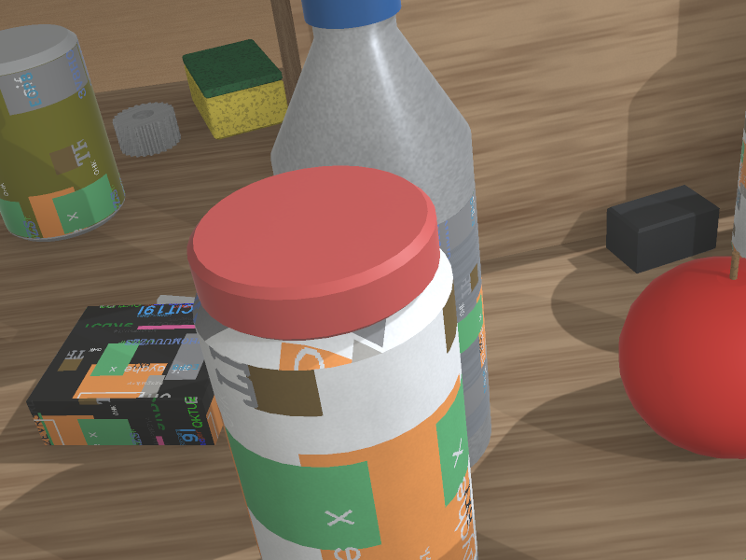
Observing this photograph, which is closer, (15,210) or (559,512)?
(559,512)

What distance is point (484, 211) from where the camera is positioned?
461 millimetres

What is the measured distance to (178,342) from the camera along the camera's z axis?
403 millimetres

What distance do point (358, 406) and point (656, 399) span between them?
0.477 feet

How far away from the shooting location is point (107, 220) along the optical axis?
56.2 centimetres

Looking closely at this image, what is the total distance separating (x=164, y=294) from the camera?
487 millimetres

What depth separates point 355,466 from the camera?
229mm

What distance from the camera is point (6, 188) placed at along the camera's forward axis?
0.530 meters

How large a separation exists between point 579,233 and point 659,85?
0.084m

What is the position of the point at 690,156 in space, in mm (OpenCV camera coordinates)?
(161, -63, 466)

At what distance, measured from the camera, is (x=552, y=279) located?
1.491ft

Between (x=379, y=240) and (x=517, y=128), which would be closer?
(x=379, y=240)

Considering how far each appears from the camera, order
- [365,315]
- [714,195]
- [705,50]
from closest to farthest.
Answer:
[365,315], [705,50], [714,195]

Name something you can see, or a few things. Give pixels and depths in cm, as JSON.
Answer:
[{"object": "can", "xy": [52, 138], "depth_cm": 51.6}, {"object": "gear", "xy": [146, 129], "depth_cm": 62.8}]

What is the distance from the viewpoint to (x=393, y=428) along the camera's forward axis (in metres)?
0.227

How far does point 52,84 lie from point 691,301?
360mm

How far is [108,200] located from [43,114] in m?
0.068

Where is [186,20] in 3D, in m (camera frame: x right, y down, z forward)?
(-0.829, -1.157, 4.102)
